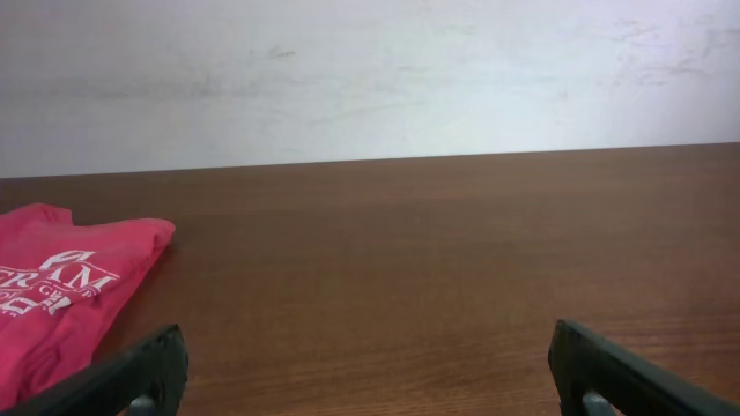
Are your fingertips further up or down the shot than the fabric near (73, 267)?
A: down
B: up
A
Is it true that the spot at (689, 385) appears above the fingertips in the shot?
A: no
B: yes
A
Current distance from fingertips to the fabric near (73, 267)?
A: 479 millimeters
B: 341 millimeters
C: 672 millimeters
B
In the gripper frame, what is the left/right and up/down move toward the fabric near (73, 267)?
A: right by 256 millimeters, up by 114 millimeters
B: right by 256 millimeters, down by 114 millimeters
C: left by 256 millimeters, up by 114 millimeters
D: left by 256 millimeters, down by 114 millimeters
D
